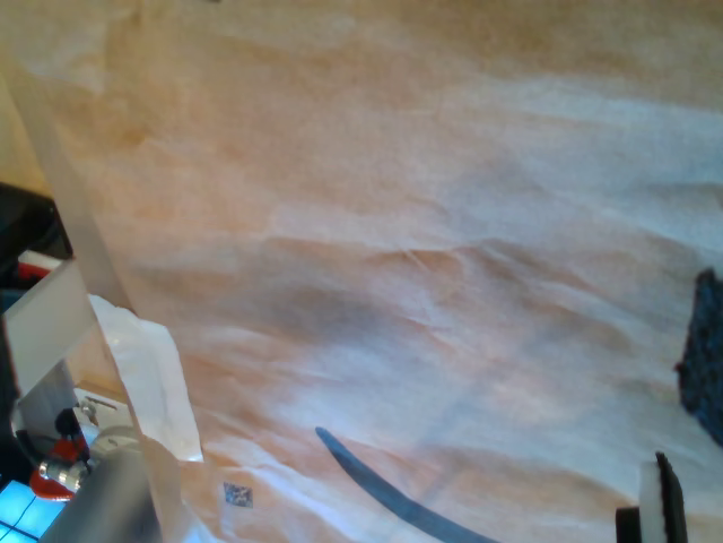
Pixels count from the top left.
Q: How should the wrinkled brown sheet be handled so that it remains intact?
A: Gently, without pulling sharply.
Q: Find the distance between the spot at pixel [244, 45] and the camera.
A: about 9.9 inches
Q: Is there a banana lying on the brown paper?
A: No, there is not.
Q: How far is the spot at [147, 375] from the spot at pixel [581, 103]?
A: about 11.6 inches
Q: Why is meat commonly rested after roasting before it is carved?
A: Resting allows the meat to retain more of its juices when it is cut.
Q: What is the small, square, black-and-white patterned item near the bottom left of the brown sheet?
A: A printed square code marker.
